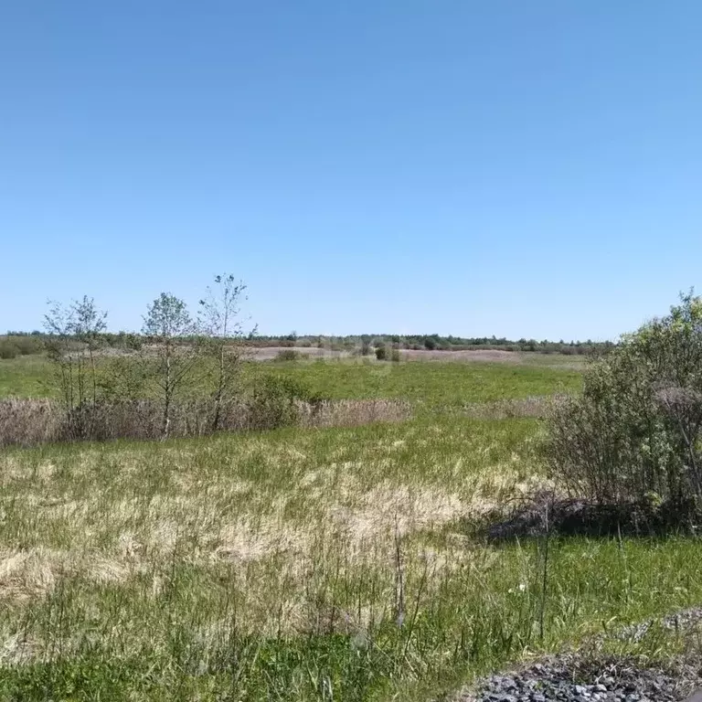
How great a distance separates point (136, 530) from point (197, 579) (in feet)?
7.69

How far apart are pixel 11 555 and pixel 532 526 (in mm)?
6551

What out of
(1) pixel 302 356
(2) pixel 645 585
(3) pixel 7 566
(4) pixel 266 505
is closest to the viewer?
(2) pixel 645 585

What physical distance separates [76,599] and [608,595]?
469 cm

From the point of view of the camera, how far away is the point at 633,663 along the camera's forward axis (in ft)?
11.4

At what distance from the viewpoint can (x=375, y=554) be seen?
695cm

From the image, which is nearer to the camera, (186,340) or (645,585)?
(645,585)

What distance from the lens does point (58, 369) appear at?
757 inches

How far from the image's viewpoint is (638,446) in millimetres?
8227

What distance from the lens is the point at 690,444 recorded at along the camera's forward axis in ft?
24.8

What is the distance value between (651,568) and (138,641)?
4.63 meters

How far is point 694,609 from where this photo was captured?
444cm

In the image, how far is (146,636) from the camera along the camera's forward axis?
466 centimetres

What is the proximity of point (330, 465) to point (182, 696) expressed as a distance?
9560 mm

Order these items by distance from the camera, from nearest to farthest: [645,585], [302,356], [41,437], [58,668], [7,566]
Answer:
[58,668], [645,585], [7,566], [41,437], [302,356]

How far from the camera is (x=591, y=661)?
3.46 meters

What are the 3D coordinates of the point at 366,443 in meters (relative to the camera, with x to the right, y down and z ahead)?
(0.41, 2.37, 15.82)

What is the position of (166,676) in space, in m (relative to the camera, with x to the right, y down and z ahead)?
(-1.12, 1.98, 3.76)

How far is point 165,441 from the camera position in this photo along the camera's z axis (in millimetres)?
17188

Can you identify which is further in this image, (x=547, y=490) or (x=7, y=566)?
(x=547, y=490)

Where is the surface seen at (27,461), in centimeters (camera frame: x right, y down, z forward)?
(-691, 235, 1326)

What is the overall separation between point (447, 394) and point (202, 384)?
17940 millimetres

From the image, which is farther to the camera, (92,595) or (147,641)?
(92,595)
